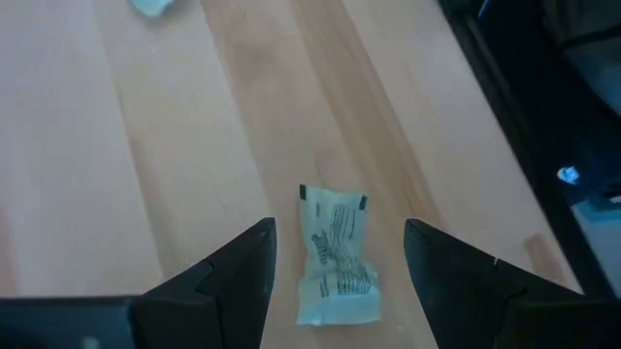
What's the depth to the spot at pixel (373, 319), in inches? 4.9 in
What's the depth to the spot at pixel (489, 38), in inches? 7.6 in
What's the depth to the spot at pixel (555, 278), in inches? 6.3 in
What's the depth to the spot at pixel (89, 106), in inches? 5.0 in
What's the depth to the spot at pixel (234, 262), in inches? 2.8 in
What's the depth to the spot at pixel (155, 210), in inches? 4.8 in
